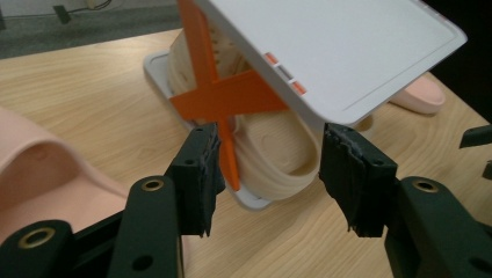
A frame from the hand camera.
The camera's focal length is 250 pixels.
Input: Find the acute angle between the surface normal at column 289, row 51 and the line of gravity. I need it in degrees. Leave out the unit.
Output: 2
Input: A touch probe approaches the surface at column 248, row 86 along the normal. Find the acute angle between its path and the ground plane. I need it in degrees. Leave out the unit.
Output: 1
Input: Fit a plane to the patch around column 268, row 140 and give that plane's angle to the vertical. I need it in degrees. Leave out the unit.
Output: 86
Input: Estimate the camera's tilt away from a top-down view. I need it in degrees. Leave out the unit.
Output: 36
